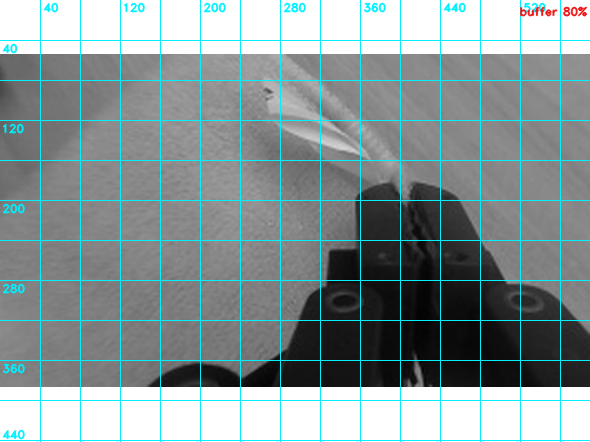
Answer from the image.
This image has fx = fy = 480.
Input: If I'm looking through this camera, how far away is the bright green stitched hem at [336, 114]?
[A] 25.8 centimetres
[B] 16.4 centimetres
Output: B
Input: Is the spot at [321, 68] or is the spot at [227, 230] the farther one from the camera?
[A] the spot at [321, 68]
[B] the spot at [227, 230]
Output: A
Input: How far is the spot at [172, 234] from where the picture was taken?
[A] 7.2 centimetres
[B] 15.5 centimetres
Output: B
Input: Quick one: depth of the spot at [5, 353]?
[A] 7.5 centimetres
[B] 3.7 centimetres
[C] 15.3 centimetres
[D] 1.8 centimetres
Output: C
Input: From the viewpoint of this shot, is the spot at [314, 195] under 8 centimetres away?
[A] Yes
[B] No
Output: B
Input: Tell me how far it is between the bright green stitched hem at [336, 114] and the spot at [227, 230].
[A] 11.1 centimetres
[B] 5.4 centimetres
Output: B
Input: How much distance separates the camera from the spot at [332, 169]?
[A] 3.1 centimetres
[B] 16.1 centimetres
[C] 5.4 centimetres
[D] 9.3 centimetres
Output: B
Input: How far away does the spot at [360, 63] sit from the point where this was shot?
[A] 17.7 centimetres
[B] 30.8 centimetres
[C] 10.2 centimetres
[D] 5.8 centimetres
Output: A
